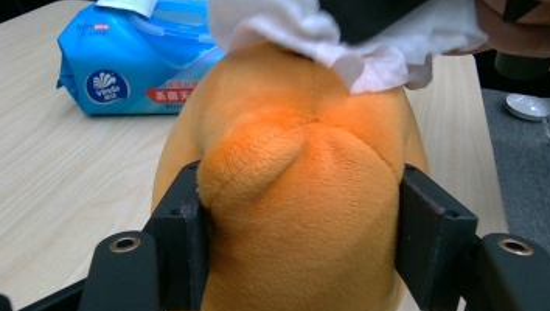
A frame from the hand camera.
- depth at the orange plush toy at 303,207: 7.4cm.
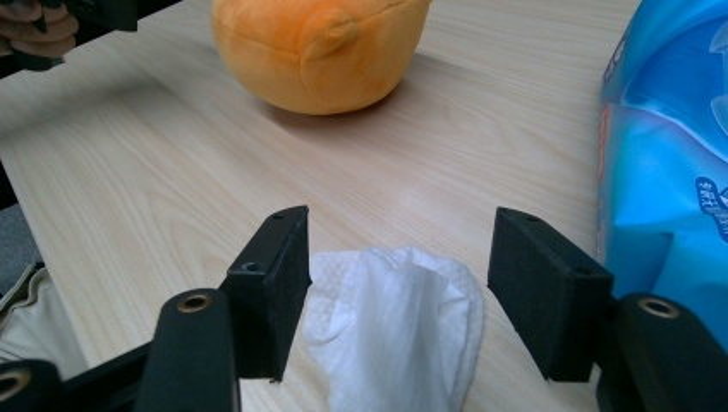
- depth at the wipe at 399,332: 13.2cm.
